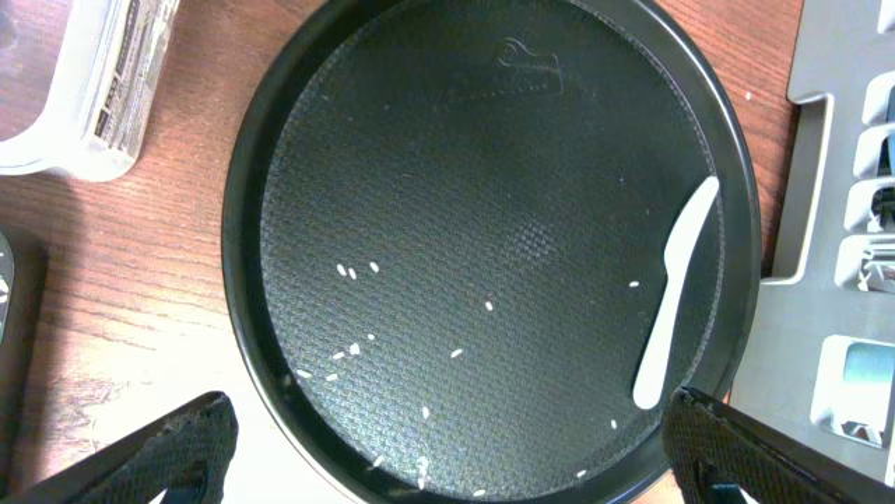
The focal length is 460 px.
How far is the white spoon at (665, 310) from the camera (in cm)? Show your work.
Physical span ≈ 16.6 cm
Edge pixels: (639, 406), (700, 185)
Span in pixels = √((700 − 639)² + (406 − 185)²) = 229 px
Distance from the camera = focal length × physical span ÷ span in pixels = 460 × 16.6 ÷ 229 = 33.3 cm
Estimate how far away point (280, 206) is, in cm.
24.0
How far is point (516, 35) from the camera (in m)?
0.29
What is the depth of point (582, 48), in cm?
30.4
